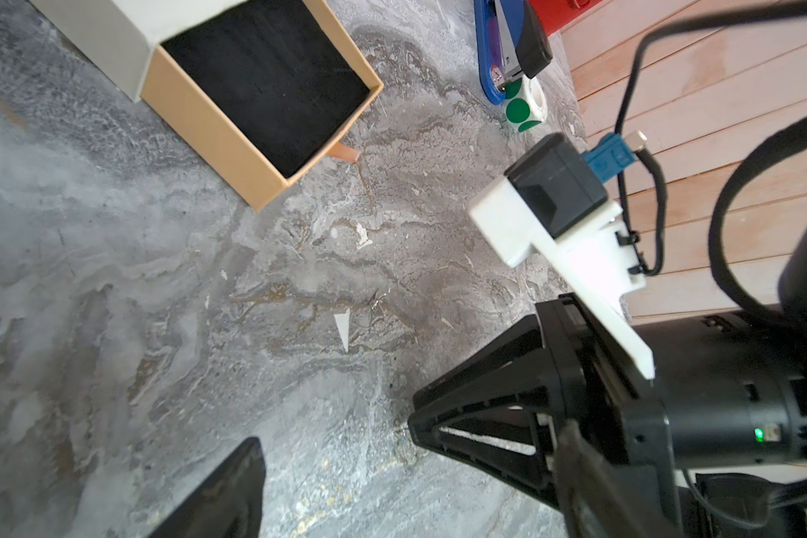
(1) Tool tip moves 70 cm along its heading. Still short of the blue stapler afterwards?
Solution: No
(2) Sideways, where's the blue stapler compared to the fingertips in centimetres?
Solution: Right: 9.9 cm
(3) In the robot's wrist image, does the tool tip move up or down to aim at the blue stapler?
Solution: Up
